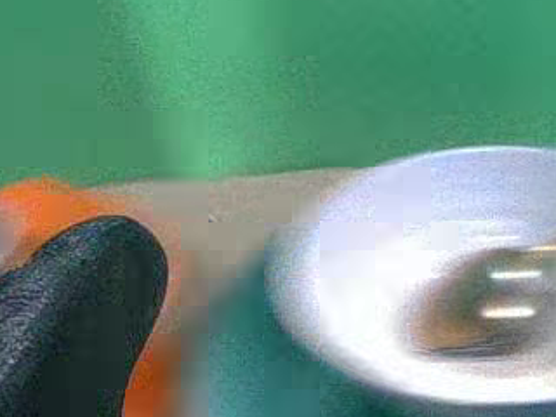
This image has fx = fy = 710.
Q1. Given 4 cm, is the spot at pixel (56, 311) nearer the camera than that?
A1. no

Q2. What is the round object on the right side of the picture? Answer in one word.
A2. Bowl

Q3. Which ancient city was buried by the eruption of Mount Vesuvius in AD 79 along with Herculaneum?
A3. Pompeii

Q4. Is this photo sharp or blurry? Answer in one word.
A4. Blurry

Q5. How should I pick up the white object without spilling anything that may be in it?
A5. Grip the rim gently, keep it level

